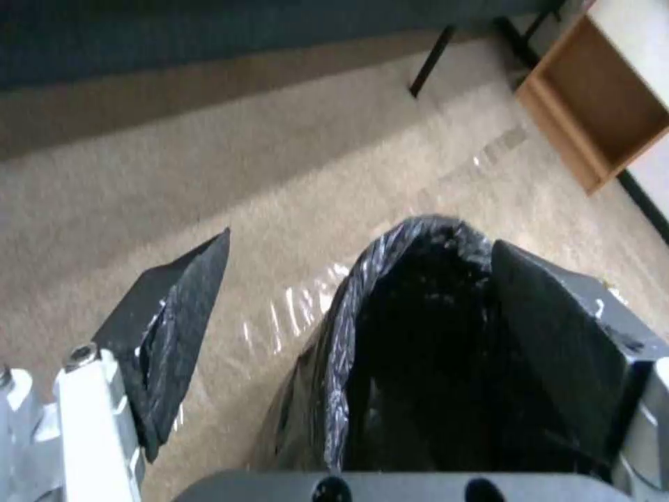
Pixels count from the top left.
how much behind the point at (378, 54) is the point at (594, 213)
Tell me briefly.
Just about 26.7 centimetres.
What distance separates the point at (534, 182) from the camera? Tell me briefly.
The camera is 106.6 centimetres from the point at (534, 182).
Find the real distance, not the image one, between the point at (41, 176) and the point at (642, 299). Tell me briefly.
Looks like 155.9 centimetres.
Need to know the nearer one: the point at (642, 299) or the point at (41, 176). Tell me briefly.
Should be the point at (41, 176).
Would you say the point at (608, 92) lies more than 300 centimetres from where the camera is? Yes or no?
No
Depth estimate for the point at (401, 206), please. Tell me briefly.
That's 71.7 centimetres.
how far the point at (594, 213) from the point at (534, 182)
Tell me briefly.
Roughly 33.3 centimetres.
